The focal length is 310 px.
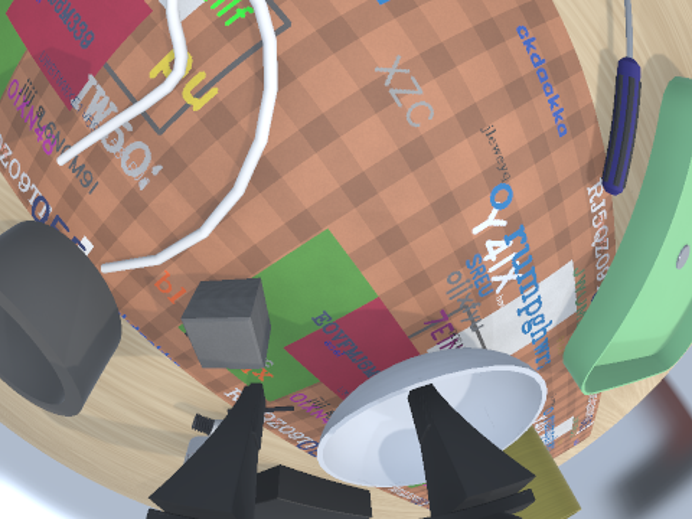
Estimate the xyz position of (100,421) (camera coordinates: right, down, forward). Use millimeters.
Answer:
(-209, 143, 186)

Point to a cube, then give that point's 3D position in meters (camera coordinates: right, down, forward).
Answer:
(228,323), at (-0.041, 0.023, 0.102)

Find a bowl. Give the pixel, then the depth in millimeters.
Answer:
(389, 427), 184 millimeters

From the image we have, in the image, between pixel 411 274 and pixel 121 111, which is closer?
pixel 121 111

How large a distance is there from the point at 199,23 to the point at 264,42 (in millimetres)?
26

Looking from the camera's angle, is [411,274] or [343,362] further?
[343,362]

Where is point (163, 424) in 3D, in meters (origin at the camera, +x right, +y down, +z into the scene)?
(-0.133, 0.125, 0.183)

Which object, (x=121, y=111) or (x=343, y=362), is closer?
(x=121, y=111)

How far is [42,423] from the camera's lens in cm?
20.0

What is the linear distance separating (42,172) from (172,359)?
119 millimetres

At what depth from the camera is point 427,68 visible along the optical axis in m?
0.09

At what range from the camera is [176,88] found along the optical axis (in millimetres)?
86

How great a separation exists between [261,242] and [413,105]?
0.08 meters

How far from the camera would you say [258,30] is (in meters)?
0.08

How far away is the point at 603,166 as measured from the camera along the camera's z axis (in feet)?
0.37

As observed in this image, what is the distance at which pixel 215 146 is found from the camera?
98 millimetres

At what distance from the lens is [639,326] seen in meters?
0.18

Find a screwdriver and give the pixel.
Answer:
[623,116]

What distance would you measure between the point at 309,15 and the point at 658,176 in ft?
0.61

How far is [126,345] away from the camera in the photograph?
0.14 m

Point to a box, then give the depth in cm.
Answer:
(307,496), 20.7 cm
